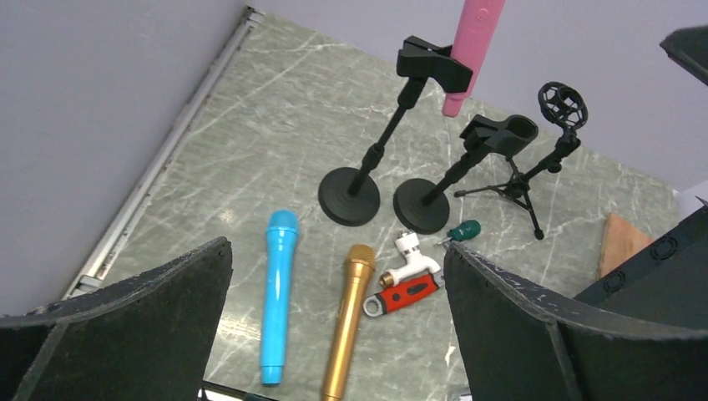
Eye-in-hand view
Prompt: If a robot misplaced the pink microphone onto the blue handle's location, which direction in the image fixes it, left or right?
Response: right

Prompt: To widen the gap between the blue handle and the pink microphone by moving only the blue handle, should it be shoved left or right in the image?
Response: left

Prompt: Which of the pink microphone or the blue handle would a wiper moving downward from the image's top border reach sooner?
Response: the pink microphone

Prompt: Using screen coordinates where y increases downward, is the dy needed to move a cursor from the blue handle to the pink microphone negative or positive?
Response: negative

